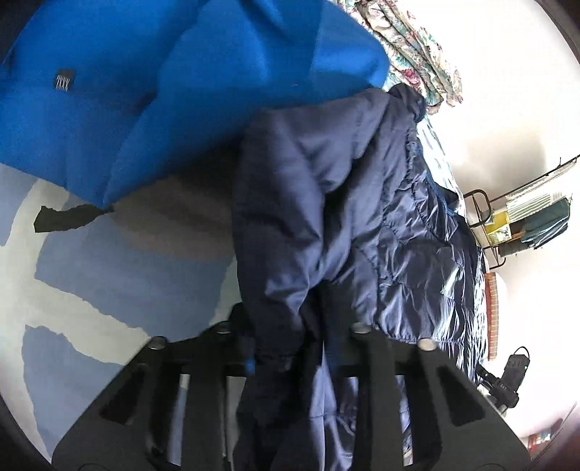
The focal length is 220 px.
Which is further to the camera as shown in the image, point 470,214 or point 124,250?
point 470,214

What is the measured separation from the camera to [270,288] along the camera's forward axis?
0.076 metres

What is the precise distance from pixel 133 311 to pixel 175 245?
1.60 inches

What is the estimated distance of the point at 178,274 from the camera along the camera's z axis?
9.7 centimetres

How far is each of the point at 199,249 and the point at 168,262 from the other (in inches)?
0.71

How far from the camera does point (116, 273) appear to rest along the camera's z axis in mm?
80

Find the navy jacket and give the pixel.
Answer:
(326,217)

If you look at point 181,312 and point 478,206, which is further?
point 478,206

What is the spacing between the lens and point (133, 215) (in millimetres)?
92

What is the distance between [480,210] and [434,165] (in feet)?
5.716

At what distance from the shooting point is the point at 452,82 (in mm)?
568

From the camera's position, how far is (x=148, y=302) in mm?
85

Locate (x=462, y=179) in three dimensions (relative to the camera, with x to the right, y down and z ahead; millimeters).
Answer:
(1630, -480, 1594)

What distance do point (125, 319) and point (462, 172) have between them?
226.3 cm

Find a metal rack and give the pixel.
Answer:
(487,208)

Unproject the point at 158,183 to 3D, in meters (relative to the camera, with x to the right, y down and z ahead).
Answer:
(-0.071, -0.025, 0.103)

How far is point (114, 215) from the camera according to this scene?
0.279ft

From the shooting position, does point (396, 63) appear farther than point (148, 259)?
Yes

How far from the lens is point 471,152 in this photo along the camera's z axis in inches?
51.91
